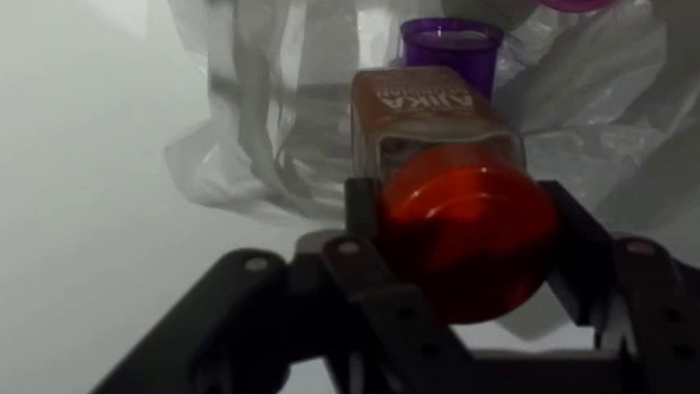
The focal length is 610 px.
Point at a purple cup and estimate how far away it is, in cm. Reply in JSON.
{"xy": [447, 42], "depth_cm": 26.2}
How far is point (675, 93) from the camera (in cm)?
26.7
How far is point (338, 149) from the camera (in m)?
0.265
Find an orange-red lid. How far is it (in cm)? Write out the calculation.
Pixel: (469, 218)
Opposite edges: (401, 168), (533, 292)
Apparent size = √((533 − 401)² + (292 − 168)²) = 181 px
Physical size ≈ 4.4 cm
Distance = focal length × physical size / apparent size = 610 × 4.4 / 181 = 14.8 cm
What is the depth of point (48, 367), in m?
0.385
